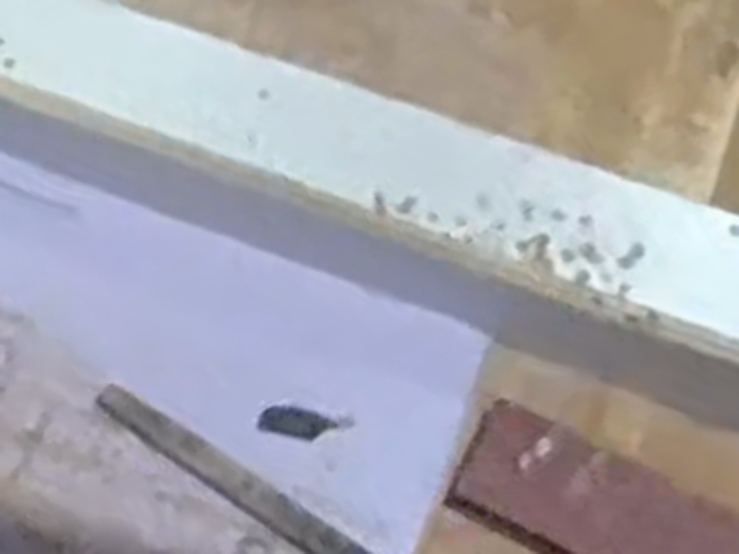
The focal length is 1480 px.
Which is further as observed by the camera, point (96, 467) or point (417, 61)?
point (417, 61)

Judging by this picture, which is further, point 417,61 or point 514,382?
point 417,61

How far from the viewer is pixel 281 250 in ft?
2.991

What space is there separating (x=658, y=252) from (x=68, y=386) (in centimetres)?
37.2

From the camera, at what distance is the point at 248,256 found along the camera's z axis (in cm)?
90.7

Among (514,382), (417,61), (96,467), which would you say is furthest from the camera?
(417,61)

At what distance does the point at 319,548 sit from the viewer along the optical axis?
0.806 metres

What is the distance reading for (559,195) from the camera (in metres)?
0.982

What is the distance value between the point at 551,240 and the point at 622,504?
177mm

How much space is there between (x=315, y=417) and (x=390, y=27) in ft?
1.111

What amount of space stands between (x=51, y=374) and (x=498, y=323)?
0.265m

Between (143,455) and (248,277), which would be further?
(248,277)

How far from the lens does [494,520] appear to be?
83.9 centimetres

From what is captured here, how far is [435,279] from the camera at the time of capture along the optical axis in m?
0.905

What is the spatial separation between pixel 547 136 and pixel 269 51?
0.647ft

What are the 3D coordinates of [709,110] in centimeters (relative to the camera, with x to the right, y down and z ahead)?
(22.6, -11.3, 107.6)

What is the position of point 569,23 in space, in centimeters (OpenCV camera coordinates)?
(14.2, -18.6, 113.6)

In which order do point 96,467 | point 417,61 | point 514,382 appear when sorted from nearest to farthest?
point 96,467 < point 514,382 < point 417,61

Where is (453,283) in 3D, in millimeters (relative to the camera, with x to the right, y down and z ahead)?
(48, 4, 903)

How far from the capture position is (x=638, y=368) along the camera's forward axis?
2.930 feet

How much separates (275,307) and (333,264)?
47 millimetres

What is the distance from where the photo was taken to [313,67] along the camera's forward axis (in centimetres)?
103.2

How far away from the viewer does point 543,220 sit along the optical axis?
971 millimetres
